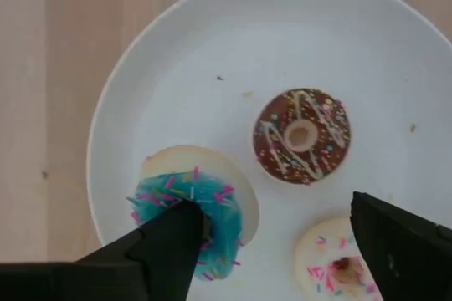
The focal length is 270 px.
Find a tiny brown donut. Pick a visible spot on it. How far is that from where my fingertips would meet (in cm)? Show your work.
Where the fingertips would meet: at (275, 200), depth ≈ 11.0 cm
Tiny brown donut: at (302, 124), depth ≈ 12.8 cm
Forward = object depth - fingertip depth = 12.8 - 11.0 = 1.8 cm
Right of the fingertips ≈ 1.5 cm
Down from the fingertips ≈ -3.2 cm
Total distance = sqrt(forward^2 + right^2 + down^2) = sqrt(1.8^2 + 1.5^2 + (-3.2)^2) = 4.0 cm
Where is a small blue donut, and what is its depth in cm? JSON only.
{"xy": [194, 186], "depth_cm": 8.8}
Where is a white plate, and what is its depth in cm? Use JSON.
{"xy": [356, 48], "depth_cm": 13.5}
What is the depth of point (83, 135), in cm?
15.9
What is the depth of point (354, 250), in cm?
12.9
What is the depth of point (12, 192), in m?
0.168
